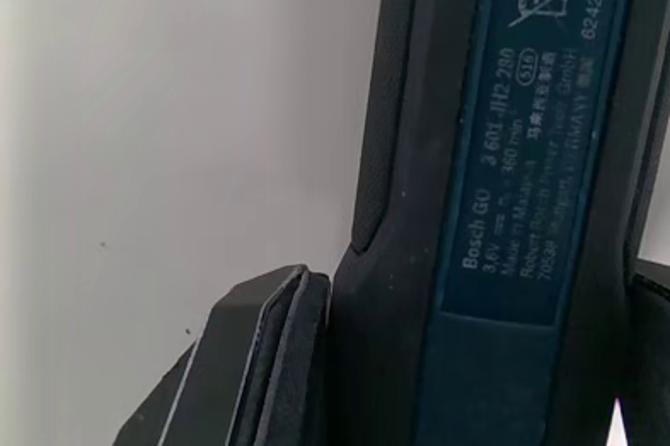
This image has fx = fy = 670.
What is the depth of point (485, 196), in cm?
6.8
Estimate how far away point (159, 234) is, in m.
0.106
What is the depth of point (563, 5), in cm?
6.5
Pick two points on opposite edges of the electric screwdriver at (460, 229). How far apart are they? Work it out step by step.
True size: about 3.2 cm
Edge pixels: (355, 213), (633, 257)
Size in pixels = sqrt((633 - 355)^2 + (257 - 213)^2) = 281 px
